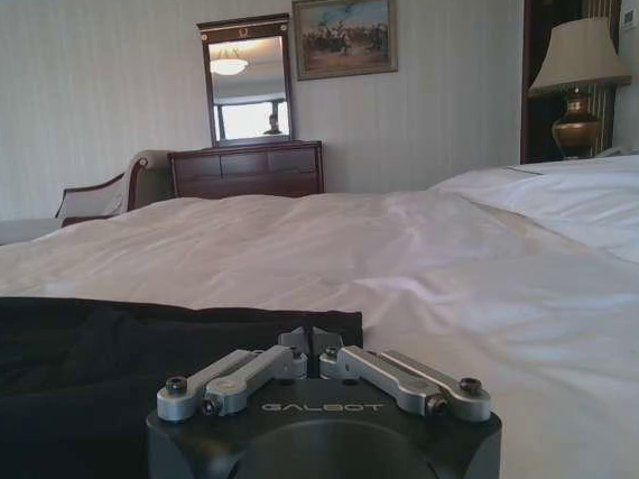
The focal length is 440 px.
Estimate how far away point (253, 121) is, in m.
3.677
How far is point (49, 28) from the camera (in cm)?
373.5
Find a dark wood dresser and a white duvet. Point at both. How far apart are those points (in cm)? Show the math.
Dark wood dresser: pixel (287, 168), depth ≈ 325.7 cm
White duvet: pixel (462, 284), depth ≈ 50.9 cm
Offset across the image ≈ 61.4 cm
Depth offset = 325.7 - 50.9 = 274.8 cm
Distance = √(offset across the image² + depth offset²) = √(61.4² + 274.8²) = 281.6 cm
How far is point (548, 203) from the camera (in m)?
0.803
